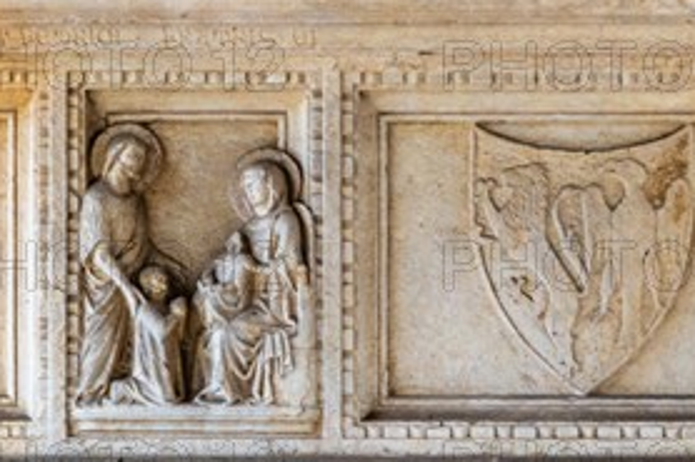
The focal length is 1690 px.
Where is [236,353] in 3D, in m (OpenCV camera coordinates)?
(-0.22, 0.24, 3.32)

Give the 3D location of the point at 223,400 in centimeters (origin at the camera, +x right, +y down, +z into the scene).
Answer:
(-24, 33, 331)

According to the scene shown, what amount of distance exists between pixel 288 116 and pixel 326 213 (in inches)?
8.7

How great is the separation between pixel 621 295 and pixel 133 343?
97 centimetres

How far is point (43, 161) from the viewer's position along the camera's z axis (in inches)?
132

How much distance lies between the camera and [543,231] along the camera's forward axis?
135 inches

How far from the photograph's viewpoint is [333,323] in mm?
3349

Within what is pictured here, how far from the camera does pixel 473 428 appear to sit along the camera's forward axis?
3.35 m

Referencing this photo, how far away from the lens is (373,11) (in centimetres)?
339

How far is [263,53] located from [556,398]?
2.96 feet

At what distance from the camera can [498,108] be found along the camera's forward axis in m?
3.46

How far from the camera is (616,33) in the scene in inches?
136

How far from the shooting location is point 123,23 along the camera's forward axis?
11.1ft

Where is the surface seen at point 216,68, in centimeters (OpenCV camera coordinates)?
(-26, -33, 341)

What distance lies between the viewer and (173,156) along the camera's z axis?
3426 millimetres

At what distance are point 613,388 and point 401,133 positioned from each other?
2.18 ft

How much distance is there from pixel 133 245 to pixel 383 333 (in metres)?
0.53

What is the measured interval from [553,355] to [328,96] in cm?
68
